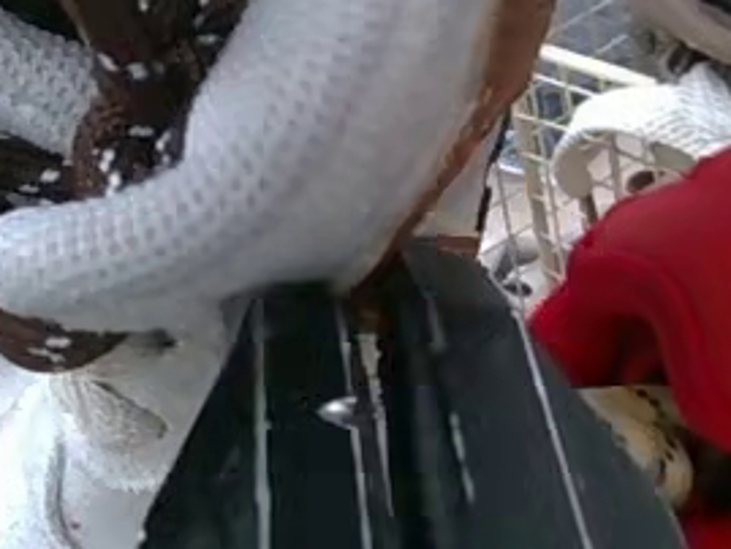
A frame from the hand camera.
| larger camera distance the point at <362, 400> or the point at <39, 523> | point at <39, 523> |
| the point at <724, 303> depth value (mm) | 136 |
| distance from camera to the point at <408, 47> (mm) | 65 |
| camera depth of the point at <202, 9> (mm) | 77 |
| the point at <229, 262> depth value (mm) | 73 |
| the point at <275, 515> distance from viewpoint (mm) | 62 |
